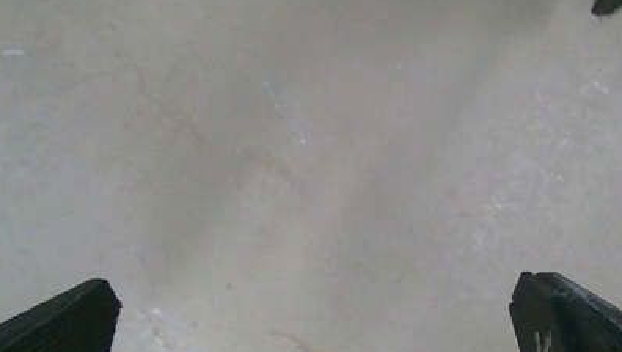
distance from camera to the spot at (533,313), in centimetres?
Measured from the camera, the spot at (533,313) is 14.0 cm away.
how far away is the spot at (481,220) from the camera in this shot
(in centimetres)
The estimated depth of the spot at (481,220) from the camera is 31.5 cm.
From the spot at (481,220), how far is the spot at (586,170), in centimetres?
The distance separating the spot at (481,220) and the spot at (586,170) is roughly 5.9 cm.
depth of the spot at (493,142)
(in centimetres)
The spot at (493,142) appears at a camera distance of 31.6 cm.
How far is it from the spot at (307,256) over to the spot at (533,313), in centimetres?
distance from the spot at (307,256) to the spot at (533,313) is roughly 17.3 cm
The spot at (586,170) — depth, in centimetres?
The camera is separated from the spot at (586,170) by 32.1 cm.
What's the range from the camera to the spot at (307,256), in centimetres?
The camera sees the spot at (307,256) at a depth of 30.6 cm.
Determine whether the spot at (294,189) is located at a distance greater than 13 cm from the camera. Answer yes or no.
Yes
